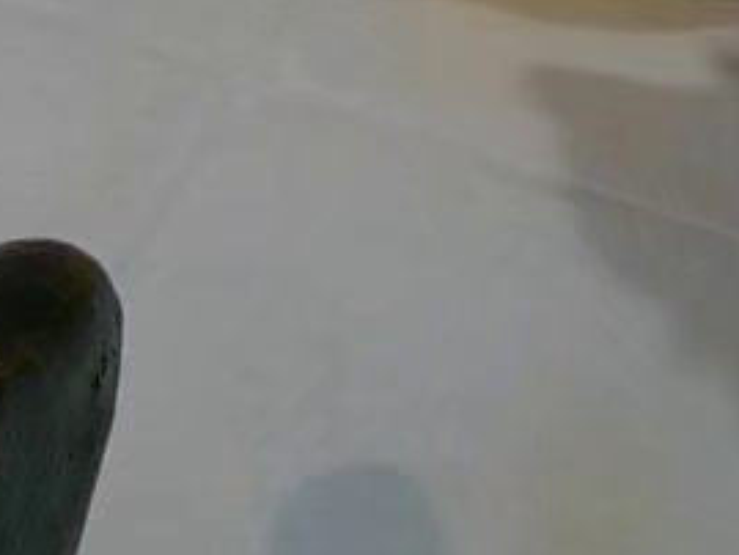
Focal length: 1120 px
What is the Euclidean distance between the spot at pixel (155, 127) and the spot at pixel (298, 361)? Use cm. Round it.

6 centimetres.

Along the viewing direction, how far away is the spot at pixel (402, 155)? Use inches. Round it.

8 inches.

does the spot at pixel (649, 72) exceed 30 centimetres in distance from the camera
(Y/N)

N.

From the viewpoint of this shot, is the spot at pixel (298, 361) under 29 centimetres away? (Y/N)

Y.

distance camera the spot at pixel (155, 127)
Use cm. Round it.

19 centimetres.

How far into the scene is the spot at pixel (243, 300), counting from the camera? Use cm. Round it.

17 centimetres.

